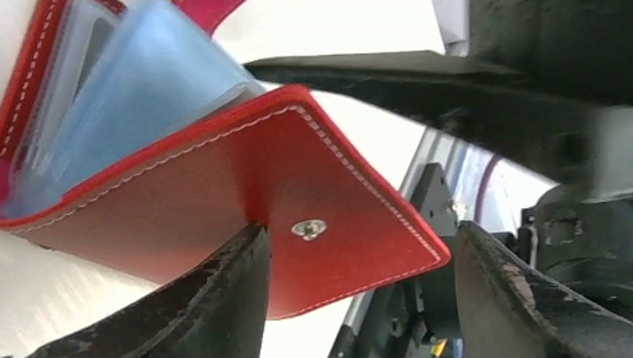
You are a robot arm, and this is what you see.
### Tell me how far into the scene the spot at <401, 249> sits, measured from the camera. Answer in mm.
164 mm.

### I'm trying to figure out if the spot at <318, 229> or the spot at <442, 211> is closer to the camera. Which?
The spot at <318, 229>.

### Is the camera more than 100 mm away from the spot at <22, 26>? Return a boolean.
True

